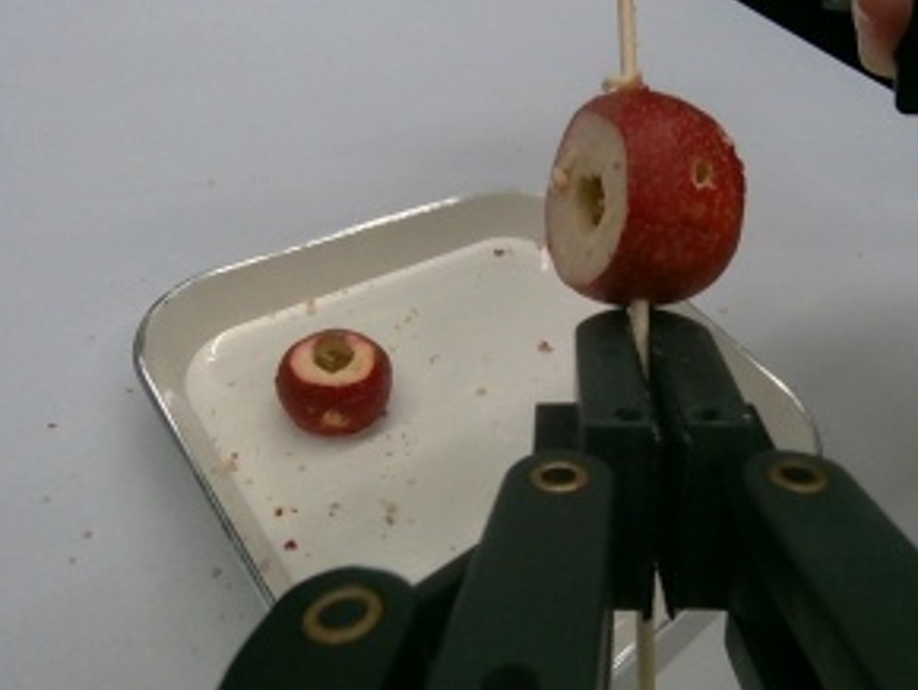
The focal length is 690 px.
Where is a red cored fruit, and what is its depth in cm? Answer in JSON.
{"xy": [333, 381], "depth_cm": 17.4}
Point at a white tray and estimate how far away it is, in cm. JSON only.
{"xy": [435, 276], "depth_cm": 23.6}
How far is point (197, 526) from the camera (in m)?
0.162
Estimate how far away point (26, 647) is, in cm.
13.8
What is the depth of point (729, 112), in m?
0.394
